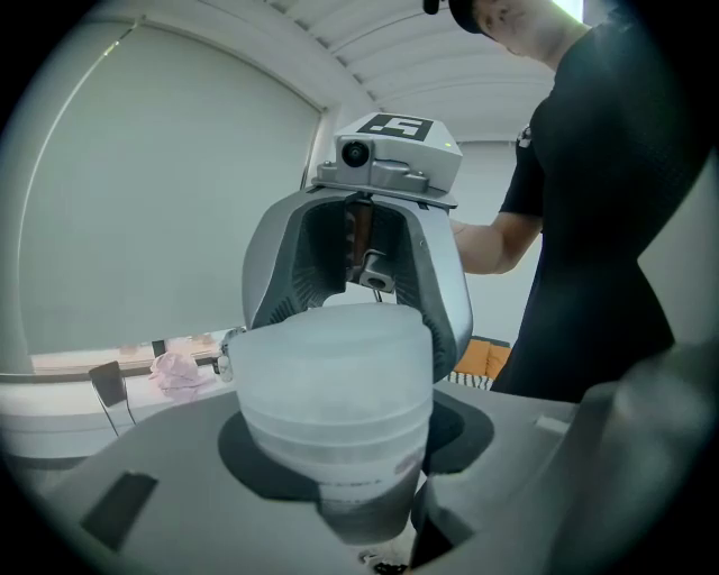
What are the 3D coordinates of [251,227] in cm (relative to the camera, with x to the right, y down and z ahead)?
(-74.7, -41.9, 103.8)

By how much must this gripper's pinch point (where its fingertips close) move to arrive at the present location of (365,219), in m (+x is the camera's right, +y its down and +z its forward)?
(-0.003, -0.103, 0.009)

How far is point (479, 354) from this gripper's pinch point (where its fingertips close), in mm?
1646

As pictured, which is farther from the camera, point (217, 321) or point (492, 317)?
point (492, 317)

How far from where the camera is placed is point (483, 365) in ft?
3.935

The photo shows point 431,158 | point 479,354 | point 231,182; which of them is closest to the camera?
point 431,158

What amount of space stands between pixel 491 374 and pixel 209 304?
214.6 cm

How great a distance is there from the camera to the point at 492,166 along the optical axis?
1.360 metres

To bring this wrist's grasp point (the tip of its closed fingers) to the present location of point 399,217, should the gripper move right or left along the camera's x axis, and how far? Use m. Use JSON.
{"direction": "right", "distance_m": 0.018}

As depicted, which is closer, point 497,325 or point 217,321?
point 217,321

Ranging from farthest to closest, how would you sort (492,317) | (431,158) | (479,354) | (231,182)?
(492,317) → (479,354) → (231,182) → (431,158)

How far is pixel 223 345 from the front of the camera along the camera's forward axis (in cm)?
83.6

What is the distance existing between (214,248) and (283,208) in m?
1.155

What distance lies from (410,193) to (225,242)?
1.222m

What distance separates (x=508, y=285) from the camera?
1.315 m

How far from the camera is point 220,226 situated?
2.849 feet

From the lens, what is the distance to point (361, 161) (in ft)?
0.355

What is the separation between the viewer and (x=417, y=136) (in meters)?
0.107

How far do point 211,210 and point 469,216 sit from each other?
221.9 centimetres

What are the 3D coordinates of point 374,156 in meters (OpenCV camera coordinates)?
(0.012, -0.099, 0.110)

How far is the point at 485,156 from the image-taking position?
138.1 centimetres

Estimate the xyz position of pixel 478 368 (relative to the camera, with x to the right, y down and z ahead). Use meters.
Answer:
(1.013, 0.693, 1.189)

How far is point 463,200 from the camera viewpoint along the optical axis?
1.568 metres

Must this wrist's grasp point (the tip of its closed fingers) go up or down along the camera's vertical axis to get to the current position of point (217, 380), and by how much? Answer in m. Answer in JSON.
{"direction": "down", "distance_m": 0.508}

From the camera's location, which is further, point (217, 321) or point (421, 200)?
point (217, 321)

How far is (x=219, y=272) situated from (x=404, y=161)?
122.5 cm
